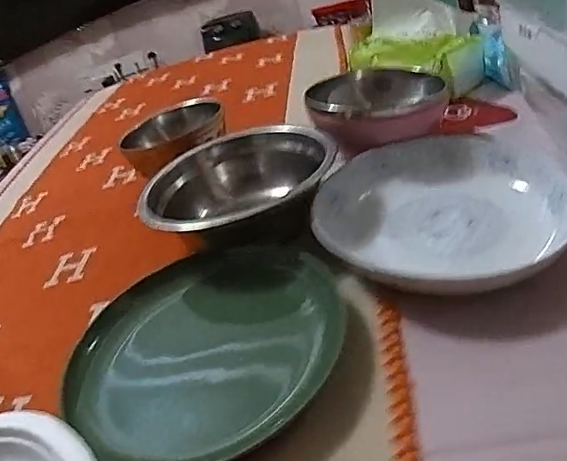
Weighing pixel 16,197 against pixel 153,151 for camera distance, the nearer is pixel 153,151.
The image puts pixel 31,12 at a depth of 207.6 centimeters.
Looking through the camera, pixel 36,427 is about 26.5 centimeters away.
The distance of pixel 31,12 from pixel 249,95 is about 195.5 centimeters.
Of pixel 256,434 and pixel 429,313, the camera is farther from pixel 429,313.
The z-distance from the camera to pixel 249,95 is 71.4 centimeters.
